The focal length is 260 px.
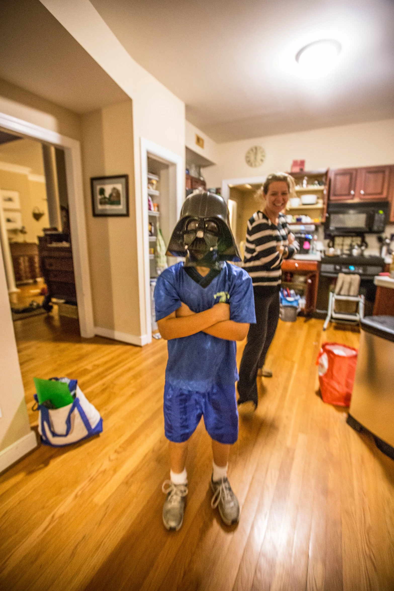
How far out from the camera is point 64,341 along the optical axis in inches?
113

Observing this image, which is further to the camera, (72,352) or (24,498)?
(72,352)

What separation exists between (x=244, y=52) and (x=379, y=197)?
99.3 inches

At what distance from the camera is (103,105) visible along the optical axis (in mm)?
2447

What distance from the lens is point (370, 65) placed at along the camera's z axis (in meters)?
2.32

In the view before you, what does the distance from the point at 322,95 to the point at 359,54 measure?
26.5 inches

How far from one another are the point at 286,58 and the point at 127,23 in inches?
52.6

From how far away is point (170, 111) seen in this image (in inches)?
110

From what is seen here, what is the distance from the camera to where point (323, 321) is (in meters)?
3.72

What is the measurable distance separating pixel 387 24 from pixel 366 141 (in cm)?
202

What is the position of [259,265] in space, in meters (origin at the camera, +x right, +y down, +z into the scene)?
(0.37, -0.18, 1.53)

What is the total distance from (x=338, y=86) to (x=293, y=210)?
5.51 ft

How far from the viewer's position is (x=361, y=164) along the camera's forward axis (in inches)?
144

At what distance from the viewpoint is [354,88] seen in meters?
2.71

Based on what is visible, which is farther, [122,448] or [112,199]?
[112,199]

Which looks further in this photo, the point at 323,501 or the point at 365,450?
the point at 365,450

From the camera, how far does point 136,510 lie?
3.66ft

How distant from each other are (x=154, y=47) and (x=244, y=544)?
3.20 m

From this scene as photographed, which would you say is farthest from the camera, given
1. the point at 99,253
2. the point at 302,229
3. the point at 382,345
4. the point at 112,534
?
the point at 302,229

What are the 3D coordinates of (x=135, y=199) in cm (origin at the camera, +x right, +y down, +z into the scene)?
(-60, -93, 249)

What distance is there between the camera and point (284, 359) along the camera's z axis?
2500mm

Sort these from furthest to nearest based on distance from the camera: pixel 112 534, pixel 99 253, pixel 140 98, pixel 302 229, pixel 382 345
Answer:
pixel 302 229, pixel 99 253, pixel 140 98, pixel 382 345, pixel 112 534

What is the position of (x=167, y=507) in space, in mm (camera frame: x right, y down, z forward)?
(-120, 867, 1058)
